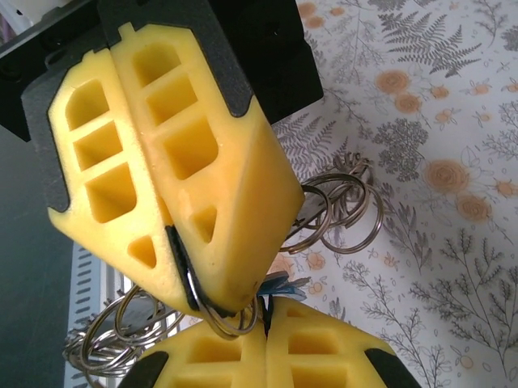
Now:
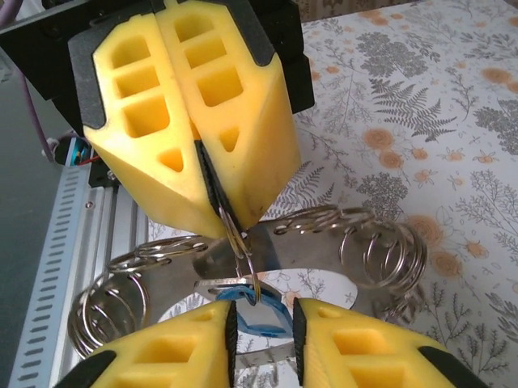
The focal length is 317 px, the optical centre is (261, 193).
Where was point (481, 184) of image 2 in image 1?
[511, 117]
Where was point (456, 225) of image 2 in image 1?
[484, 165]
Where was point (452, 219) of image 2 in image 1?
[479, 159]
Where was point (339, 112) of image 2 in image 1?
[348, 59]
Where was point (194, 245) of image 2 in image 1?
moved
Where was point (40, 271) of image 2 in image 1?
[74, 258]
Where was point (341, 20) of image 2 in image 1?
out of view
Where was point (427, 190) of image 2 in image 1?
[450, 131]
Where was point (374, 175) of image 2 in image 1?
[390, 122]
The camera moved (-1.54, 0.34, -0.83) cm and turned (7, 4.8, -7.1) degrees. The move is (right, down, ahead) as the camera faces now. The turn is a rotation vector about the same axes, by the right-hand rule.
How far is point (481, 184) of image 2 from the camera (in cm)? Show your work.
Match in image 1: (511, 117)
Lens distortion: small
With the camera's turn undone = (511, 117) rotated by (-7, -4.8, 7.1) degrees = (472, 187)
Parallax in x = 472 − 481 = -9 px, too small to triangulate
Estimated depth ≈ 37.4 cm
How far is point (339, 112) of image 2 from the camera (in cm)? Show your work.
Match in image 1: (348, 59)
Lens distortion: small
With the camera's turn undone = (348, 59) rotated by (-7, -4.8, 7.1) degrees = (330, 114)
Parallax in x = 330 − 339 = -9 px, too small to triangulate
Estimated depth ≈ 47.5 cm
